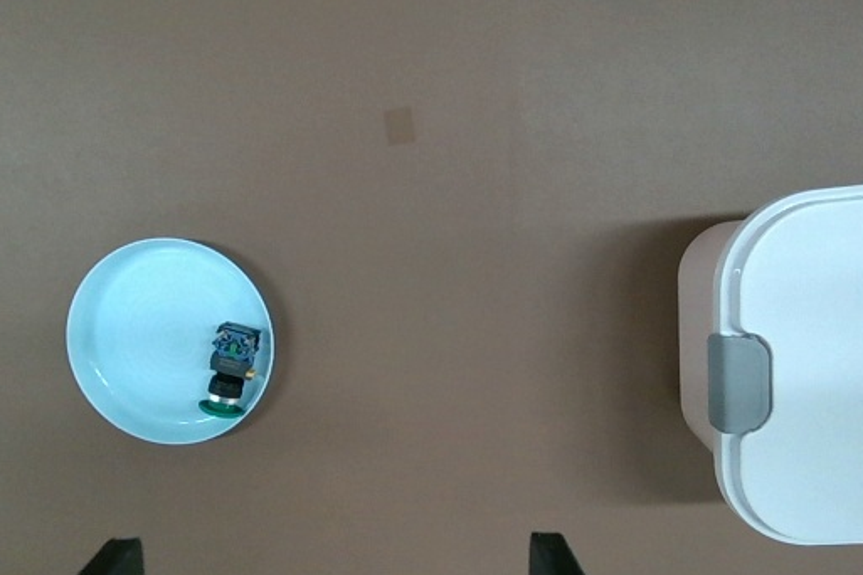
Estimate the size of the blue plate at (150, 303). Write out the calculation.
Physical size ≈ 18.3 cm
Edges: (68, 341), (273, 341)
Size in the image = 273 − 68 = 205 px
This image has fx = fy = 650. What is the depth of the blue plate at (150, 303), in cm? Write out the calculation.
Depth = focal length × physical size / size in the image = 650 × 18.3 / 205 = 58.0 cm
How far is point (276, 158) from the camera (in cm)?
56.0
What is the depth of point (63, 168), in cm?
57.0
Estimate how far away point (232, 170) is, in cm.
56.3
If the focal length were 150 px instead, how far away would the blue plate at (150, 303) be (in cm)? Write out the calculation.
Depth = focal length × physical size / size in the image = 150 × 18.3 / 205 = 13.4 cm
